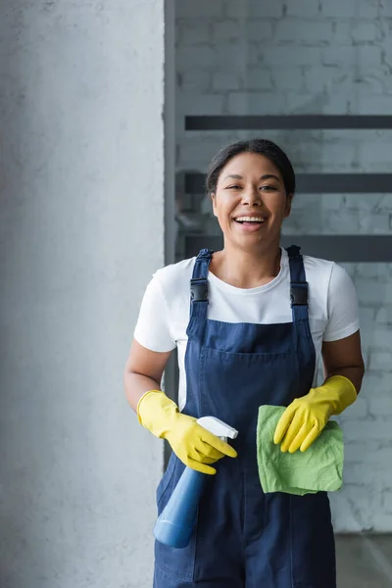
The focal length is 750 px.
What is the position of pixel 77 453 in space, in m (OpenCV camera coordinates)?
(-0.35, 0.48, 2.23)

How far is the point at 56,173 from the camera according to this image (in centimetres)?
219

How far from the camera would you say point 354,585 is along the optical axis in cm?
243

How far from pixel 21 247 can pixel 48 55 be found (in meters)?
0.56

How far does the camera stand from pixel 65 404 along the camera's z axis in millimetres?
2227

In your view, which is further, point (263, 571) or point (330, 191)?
point (330, 191)

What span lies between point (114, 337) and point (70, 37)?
0.88m

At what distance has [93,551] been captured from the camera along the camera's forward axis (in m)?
2.26

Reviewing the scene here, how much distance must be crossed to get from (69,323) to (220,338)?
0.77 m

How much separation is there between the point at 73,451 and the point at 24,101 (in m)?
1.04

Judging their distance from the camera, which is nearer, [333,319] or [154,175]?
[333,319]

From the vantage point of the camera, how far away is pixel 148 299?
1.66 metres

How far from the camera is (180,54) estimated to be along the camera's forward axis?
2297mm

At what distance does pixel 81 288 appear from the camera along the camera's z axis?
7.24 feet

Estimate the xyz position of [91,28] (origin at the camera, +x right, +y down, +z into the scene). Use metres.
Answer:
(-0.30, -0.76, 2.15)

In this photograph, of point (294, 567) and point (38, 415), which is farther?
point (38, 415)

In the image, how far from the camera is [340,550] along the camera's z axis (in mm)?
2424

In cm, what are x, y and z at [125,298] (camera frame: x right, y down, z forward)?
(-21, 1, 220)

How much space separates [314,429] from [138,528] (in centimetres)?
95

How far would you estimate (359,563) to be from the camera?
243 cm

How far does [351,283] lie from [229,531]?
59 cm
